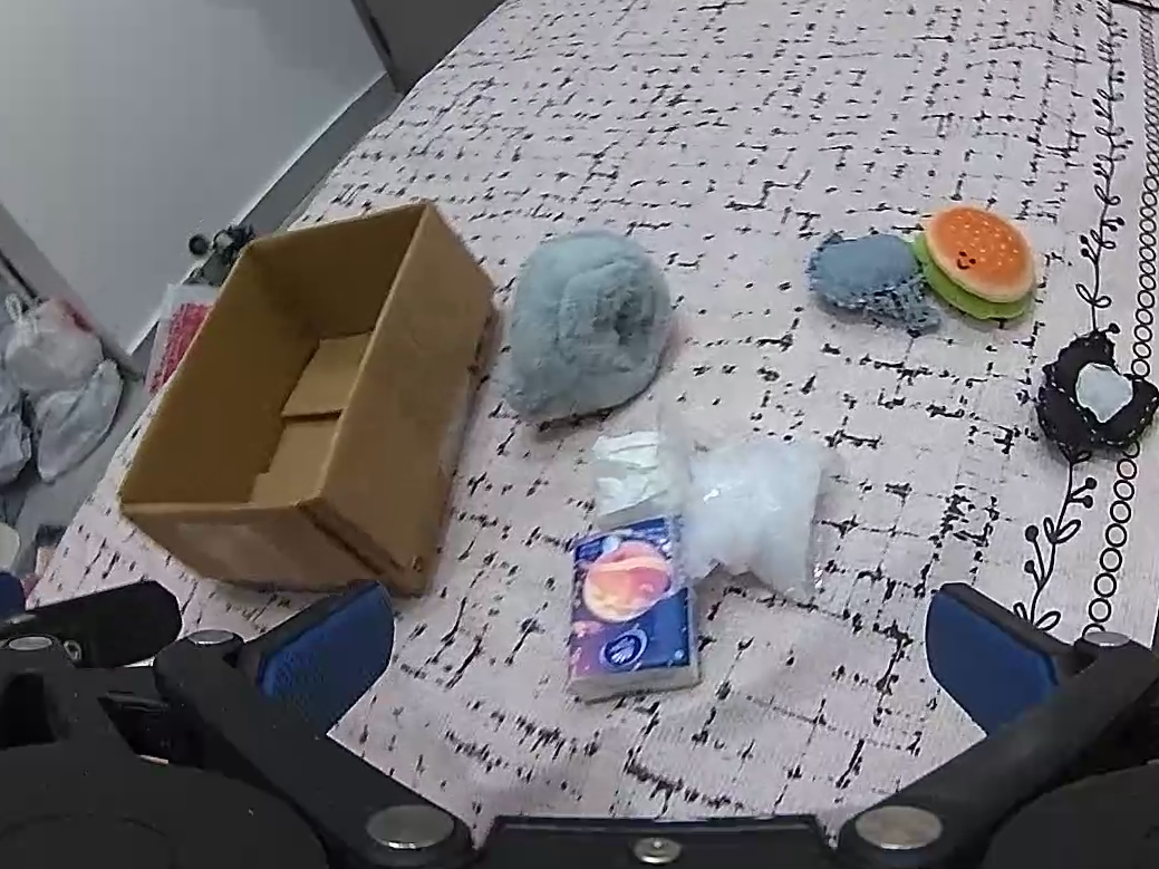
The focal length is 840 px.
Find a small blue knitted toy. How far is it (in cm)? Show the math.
Pixel: (868, 277)
Edges: (809, 256), (928, 291)
Size in pixels = √((928 - 809)² + (291 - 256)²) = 124 px
Actual size ≈ 6.2 cm
Distance = focal length · actual size / size in pixels = 840 · 6.2 / 124 = 42.0 cm
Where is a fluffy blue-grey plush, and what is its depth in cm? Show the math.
Pixel: (595, 344)
Edges: (571, 420), (607, 229)
Size in pixels = √((607 - 571)² + (420 - 229)²) = 194 px
Actual size ≈ 9.8 cm
Distance = focal length · actual size / size in pixels = 840 · 9.8 / 194 = 42.4 cm
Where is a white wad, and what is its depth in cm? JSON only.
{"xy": [634, 472], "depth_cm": 36.3}
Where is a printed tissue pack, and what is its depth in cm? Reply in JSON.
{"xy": [634, 606], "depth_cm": 33.0}
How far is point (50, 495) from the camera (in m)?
1.290
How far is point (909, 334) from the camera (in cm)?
39.9
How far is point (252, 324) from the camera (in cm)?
49.7
